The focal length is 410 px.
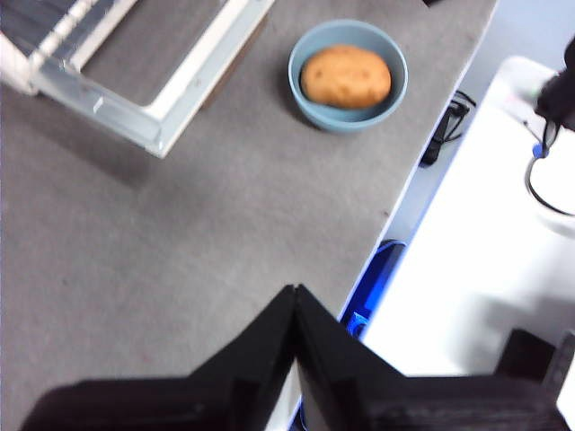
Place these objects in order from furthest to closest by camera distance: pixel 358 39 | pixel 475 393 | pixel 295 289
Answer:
pixel 358 39, pixel 295 289, pixel 475 393

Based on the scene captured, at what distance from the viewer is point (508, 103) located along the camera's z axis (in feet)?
1.522

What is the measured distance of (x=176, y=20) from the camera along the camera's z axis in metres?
0.480

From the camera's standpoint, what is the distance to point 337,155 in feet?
1.468

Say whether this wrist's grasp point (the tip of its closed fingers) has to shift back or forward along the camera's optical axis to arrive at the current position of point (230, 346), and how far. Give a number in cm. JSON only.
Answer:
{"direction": "back", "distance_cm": 3.2}

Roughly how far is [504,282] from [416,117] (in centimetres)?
19.9

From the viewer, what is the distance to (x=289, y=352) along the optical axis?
108mm

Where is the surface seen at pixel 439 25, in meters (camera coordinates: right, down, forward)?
(0.174, -0.229, 0.491)

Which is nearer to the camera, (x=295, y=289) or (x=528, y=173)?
(x=295, y=289)

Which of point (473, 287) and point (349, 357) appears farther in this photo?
point (473, 287)

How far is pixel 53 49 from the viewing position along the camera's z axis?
414mm

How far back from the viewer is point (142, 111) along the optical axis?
401 millimetres

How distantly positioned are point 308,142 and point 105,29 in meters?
0.242

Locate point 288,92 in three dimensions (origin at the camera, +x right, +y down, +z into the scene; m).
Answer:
(-0.006, -0.142, 0.464)

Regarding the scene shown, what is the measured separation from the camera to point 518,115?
1.508 ft

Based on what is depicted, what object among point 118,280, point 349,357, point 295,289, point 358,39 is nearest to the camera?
point 349,357

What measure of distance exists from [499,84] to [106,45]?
0.452 meters

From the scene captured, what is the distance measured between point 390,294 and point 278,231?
13.0cm

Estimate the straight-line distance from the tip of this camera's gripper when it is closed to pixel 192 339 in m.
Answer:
0.303

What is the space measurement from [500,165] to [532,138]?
0.163ft

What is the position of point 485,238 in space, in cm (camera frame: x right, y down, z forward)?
(19.8, 2.3, 42.3)

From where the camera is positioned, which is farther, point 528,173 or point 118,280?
point 528,173

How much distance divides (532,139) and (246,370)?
18.65 inches

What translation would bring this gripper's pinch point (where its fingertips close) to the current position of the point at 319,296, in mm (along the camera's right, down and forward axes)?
(24, 51, 286)

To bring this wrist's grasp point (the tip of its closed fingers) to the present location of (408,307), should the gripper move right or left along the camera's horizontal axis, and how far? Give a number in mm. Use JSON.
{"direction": "right", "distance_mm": 112}

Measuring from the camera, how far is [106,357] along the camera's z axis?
388mm

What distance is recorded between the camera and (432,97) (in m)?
0.468
